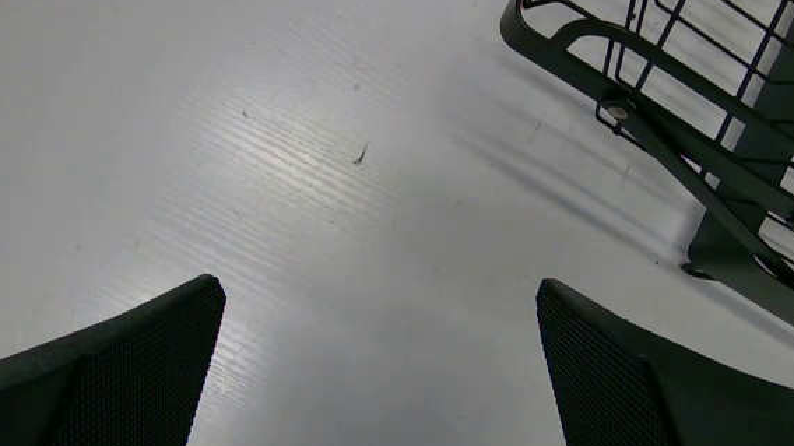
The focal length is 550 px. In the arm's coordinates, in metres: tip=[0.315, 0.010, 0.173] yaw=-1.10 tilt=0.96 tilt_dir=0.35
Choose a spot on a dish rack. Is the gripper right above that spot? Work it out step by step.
Dish rack: at (688, 3)
Going straight down, the gripper lands at: (339, 272)
Gap right in the image ≈ 0.220 m
Gap up in the image ≈ 0.175 m
Image right, in the arm's axes = (cos(yaw), sin(yaw)) = (cos(-1.10), sin(-1.10)) = (0.454, -0.891)
Image up, in the arm's axes = (-sin(yaw), cos(yaw)) = (0.891, 0.454)
Move = gap right × image right + gap up × image up = 0.220 × (0.454, -0.891) + 0.175 × (0.891, 0.454) = (0.256, -0.117) m
New position = tip + move = (0.315, 0.010) + (0.256, -0.117) = (0.571, -0.107) m
Distance to move = √(0.256² + (-0.117)²) = 0.281 m
Lined up (within 0.02 m)? 0.281 ≥ 0.02, so no
